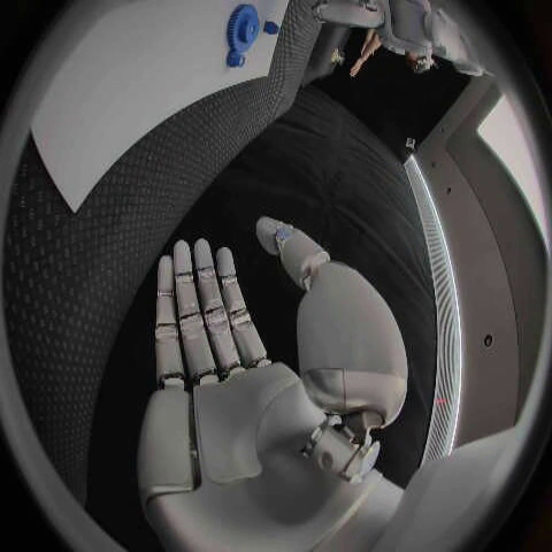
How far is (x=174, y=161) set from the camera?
0.159 m

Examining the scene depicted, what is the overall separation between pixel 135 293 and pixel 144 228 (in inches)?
3.30

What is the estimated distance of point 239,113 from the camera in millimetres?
240

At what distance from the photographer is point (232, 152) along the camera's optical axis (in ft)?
1.001

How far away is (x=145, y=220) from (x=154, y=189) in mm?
34

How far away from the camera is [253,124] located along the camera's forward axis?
1.062 feet

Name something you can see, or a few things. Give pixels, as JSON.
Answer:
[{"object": "gear", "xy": [243, 20]}]

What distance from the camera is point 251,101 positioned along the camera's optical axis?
0.251 metres

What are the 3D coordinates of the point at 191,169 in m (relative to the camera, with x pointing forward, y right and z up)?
(0.202, -0.125, 0.132)

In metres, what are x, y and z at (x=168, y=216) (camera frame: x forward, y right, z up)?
(0.199, -0.157, 0.071)

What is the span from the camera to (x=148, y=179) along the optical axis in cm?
13.3

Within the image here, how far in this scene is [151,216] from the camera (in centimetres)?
16.2

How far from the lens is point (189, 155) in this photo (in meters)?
0.181

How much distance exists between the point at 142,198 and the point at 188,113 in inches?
3.96

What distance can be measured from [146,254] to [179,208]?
82mm
